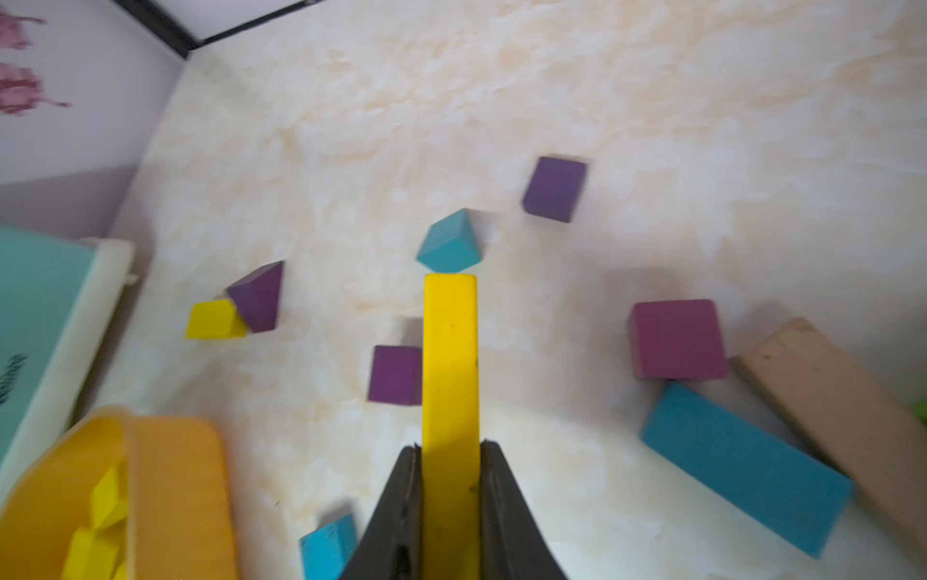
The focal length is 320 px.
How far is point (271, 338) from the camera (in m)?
0.266
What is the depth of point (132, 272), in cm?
38.5
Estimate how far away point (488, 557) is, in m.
0.071
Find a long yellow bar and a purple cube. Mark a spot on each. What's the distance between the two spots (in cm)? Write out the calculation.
Long yellow bar: at (449, 355), depth ≈ 8.7 cm
Purple cube: at (552, 196), depth ≈ 19.0 cm
Difference in the image plane ≈ 8.8 cm
Depth difference = 19.0 - 8.7 = 10.3 cm
Straight-line distance = √(difference in the image plane² + depth difference²) = √(8.8² + 10.3²) = 13.5 cm
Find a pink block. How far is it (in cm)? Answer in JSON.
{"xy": [677, 343], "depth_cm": 13.3}
